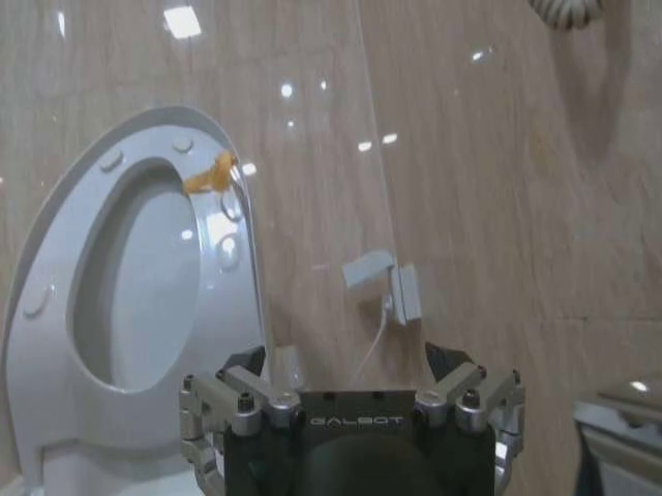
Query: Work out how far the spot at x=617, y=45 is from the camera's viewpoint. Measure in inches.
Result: Somewhere near 8 inches.
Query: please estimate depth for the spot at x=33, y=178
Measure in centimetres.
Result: Approximately 87 centimetres.
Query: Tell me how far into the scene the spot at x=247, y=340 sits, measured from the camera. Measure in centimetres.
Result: It's 48 centimetres away.
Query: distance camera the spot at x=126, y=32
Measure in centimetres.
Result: Its depth is about 93 centimetres.
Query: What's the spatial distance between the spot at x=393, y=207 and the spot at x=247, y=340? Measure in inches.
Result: Approximately 19 inches.
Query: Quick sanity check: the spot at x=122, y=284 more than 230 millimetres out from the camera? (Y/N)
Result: Y.
